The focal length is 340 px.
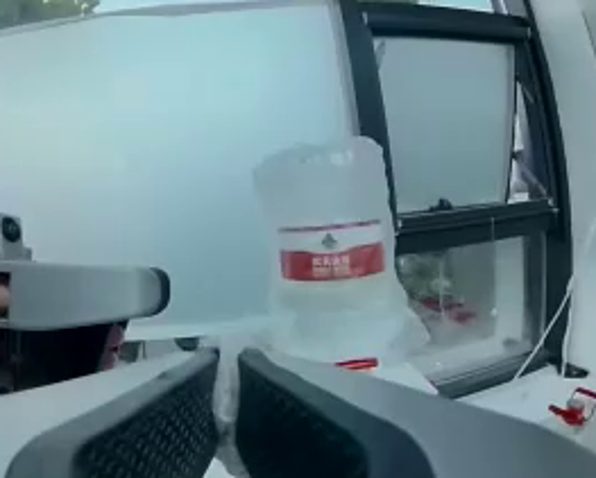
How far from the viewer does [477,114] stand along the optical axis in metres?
1.449

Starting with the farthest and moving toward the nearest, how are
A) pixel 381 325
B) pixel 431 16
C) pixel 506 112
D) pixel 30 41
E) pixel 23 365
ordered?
pixel 506 112 > pixel 431 16 > pixel 30 41 > pixel 381 325 > pixel 23 365

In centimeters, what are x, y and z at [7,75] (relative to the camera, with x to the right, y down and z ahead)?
(-113.4, -62.1, 93.8)

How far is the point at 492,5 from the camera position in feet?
4.810

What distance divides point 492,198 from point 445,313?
587mm

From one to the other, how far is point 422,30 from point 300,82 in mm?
583

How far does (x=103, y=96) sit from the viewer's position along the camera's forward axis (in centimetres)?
103.8

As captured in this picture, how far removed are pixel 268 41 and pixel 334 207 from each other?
869 mm

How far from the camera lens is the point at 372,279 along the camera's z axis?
2.150ft

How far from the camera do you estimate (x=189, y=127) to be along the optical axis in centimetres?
112.0

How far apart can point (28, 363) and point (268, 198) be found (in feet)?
1.846

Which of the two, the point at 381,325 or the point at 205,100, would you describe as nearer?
the point at 381,325

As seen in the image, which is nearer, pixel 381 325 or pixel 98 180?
pixel 381 325

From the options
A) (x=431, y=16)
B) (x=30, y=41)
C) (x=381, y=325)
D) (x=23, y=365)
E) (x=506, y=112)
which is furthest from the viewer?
(x=506, y=112)

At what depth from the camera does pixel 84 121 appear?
1034 millimetres

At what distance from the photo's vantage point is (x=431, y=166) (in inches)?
55.83

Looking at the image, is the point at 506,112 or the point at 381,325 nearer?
the point at 381,325

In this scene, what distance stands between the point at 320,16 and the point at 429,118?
61.6cm

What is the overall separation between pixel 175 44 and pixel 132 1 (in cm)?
28.9

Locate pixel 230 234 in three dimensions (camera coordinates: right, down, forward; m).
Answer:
(-0.239, -0.013, 1.196)

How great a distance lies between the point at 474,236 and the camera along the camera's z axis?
4.379 feet

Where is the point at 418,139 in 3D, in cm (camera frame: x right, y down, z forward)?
(50.6, -39.7, 137.3)

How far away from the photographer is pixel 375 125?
1.181m
